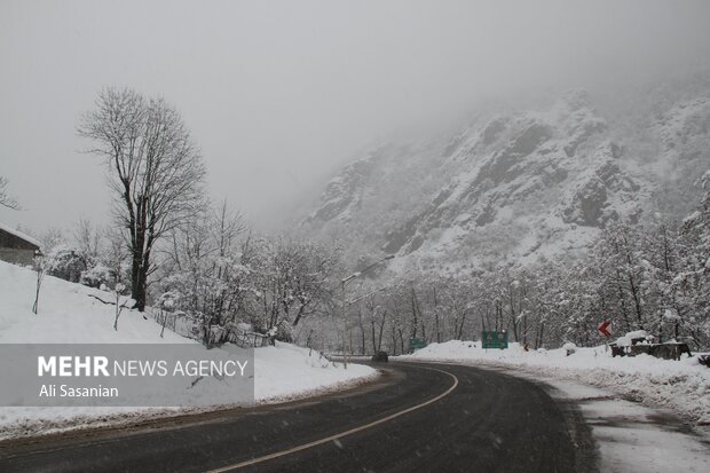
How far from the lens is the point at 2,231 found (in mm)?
31562

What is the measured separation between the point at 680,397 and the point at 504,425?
636 centimetres

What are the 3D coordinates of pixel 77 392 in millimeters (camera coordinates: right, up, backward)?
(-8332, -4673, -14836)

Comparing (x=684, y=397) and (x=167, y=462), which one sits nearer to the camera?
(x=167, y=462)

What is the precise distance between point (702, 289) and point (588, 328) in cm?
2580

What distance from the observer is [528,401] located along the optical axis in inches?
610

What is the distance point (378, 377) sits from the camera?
2966cm

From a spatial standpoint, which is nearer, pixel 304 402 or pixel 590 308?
pixel 304 402

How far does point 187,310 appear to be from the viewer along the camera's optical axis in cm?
2594

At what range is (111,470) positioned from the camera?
7.40 meters

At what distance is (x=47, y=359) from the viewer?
51.6 feet

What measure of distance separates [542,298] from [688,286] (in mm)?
31663

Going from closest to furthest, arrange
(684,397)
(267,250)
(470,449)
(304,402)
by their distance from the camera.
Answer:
(470,449)
(684,397)
(304,402)
(267,250)

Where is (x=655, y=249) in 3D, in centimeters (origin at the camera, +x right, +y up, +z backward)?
(2825, -118, -4647)

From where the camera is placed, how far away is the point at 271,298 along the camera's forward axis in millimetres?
43469

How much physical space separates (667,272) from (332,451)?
143ft

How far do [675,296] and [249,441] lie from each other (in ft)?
131

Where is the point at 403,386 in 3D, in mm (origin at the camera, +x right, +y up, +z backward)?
(2193, -6760, -22281)

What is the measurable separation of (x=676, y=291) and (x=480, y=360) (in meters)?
18.5

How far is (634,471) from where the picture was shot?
7.09 meters

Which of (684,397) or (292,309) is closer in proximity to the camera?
(684,397)

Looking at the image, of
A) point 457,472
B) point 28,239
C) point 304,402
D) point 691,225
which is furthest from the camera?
point 28,239

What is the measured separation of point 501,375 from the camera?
28625 mm
